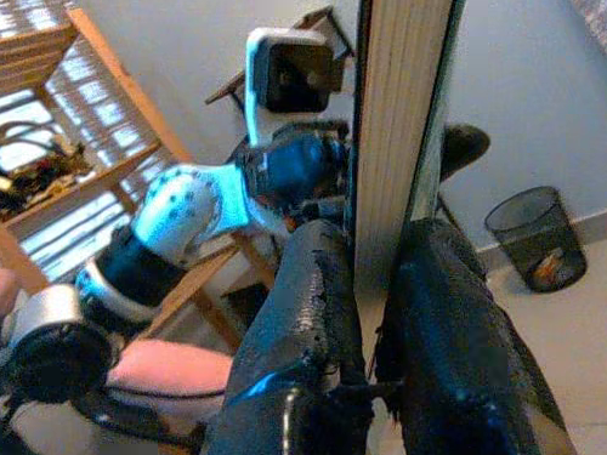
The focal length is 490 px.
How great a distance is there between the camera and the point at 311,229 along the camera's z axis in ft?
0.289

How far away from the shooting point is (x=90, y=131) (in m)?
1.325

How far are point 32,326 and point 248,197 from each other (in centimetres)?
17.6

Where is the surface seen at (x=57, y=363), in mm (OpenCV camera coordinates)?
(-165, 92, 344)

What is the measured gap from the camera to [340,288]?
74 millimetres

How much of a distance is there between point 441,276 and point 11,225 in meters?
1.056

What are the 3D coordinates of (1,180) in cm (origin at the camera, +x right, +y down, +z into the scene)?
(-61.1, -9.7, 102.5)

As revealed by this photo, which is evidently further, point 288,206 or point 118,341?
point 118,341

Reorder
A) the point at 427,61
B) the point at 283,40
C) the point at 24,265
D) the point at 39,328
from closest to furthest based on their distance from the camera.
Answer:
1. the point at 427,61
2. the point at 283,40
3. the point at 39,328
4. the point at 24,265

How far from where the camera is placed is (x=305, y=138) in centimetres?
25.1

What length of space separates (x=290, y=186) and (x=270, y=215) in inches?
1.22

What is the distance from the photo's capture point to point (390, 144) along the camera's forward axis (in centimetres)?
6.8

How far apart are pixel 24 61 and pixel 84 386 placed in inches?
40.15

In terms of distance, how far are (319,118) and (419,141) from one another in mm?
229

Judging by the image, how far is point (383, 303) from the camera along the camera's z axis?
88 millimetres

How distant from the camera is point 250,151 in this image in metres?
0.287

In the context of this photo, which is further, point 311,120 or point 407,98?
point 311,120

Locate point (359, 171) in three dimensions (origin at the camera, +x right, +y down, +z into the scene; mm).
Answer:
(8, -8, 71)

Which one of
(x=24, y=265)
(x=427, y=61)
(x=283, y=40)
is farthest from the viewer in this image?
(x=24, y=265)

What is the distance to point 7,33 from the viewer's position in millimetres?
1268

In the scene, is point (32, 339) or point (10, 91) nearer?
point (32, 339)

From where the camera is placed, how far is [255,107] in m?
0.278

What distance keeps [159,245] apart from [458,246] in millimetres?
294
